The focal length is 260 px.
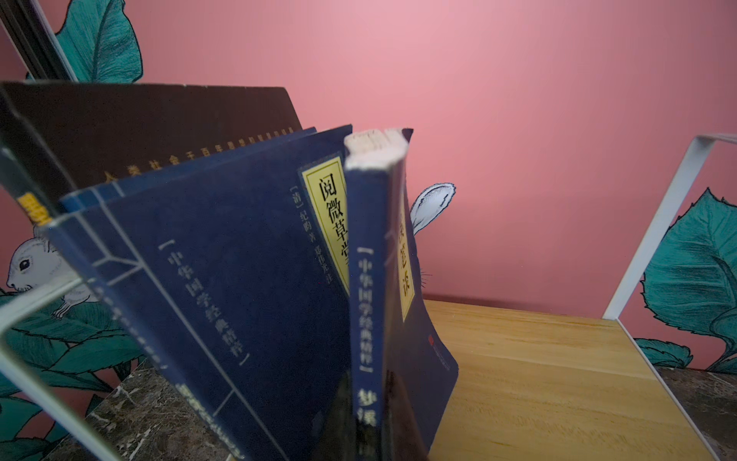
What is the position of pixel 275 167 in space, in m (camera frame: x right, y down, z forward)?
(-0.037, -0.027, 0.105)

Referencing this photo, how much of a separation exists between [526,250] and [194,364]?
436 mm

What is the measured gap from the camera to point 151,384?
1.532ft

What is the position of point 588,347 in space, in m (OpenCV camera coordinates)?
(0.188, 0.085, 0.217)

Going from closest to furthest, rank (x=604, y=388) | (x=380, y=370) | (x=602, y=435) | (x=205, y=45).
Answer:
(x=380, y=370) → (x=602, y=435) → (x=604, y=388) → (x=205, y=45)

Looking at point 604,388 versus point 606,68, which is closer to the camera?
point 604,388

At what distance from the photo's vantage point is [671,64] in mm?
273

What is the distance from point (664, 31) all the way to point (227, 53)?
20.27 inches

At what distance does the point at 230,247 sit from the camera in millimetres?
86

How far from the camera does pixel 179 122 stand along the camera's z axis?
0.365 feet

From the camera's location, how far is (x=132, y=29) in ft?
1.261

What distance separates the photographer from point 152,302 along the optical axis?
0.218 ft

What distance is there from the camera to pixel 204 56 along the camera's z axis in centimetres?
37.9

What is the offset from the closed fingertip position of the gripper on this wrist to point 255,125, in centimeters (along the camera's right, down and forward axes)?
(-6.3, -11.2, 5.7)

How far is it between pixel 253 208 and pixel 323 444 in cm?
7.2

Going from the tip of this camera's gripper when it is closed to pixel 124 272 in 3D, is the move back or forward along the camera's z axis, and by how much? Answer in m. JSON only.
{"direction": "back", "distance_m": 0.033}

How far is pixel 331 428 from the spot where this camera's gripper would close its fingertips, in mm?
30

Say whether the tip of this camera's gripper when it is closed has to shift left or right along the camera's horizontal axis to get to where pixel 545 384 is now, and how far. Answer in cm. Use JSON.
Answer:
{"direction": "right", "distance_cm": 13.7}

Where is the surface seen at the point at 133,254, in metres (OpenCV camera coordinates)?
(-0.057, 0.004, 0.063)

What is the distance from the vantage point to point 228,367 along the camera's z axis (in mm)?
84

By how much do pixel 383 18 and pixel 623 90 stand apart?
28.5 cm

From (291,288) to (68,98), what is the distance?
90mm

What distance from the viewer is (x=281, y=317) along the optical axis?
0.103 meters

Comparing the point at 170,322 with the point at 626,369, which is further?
the point at 626,369

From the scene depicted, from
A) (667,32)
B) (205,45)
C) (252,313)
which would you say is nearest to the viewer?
(252,313)

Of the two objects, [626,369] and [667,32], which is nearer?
[626,369]

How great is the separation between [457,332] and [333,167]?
18.8 cm
